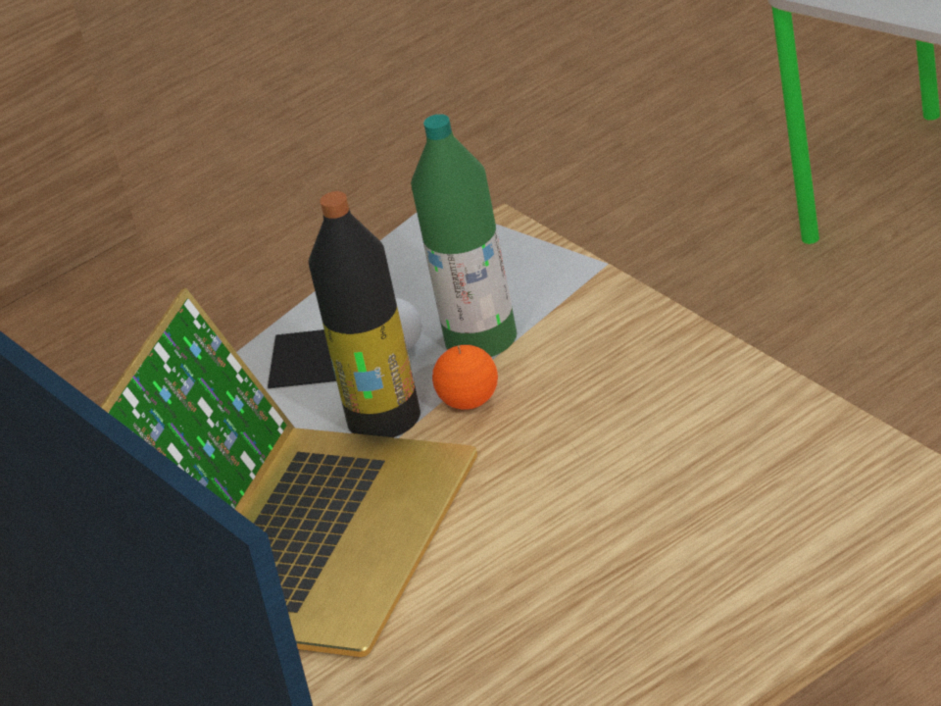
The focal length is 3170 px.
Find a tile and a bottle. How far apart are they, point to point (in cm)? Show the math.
Tile: pixel (300, 360), depth ≈ 383.4 cm
Bottle: pixel (462, 243), depth ≈ 368.2 cm
Gap across the image ≈ 23.8 cm
Depth gap = 383.4 − 368.2 = 15.2 cm
Total distance = √(gap across the image² + depth gap²) = √(23.8² + 15.2²) = 28.2 cm
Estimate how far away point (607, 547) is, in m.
3.463
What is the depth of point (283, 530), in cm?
356.0
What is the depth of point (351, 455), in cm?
365.2
